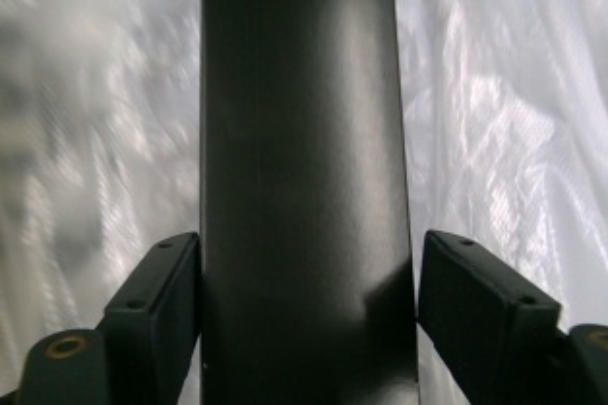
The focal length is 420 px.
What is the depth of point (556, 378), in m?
0.066
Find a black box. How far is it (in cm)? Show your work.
Location: (303, 241)
Opposite edges: (200, 233), (407, 231)
Size in the image = √((407 - 200)² + (233 - 231)²) = 207 px
Real size ≈ 4.5 cm
Distance = focal length · real size / size in the image = 420 · 4.5 / 207 = 9.1 cm
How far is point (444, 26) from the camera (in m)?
0.163
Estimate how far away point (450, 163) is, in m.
0.160
